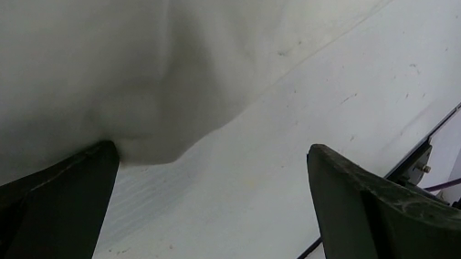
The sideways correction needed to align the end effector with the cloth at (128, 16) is 29 mm left.
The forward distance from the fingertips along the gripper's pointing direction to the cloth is 29 mm.
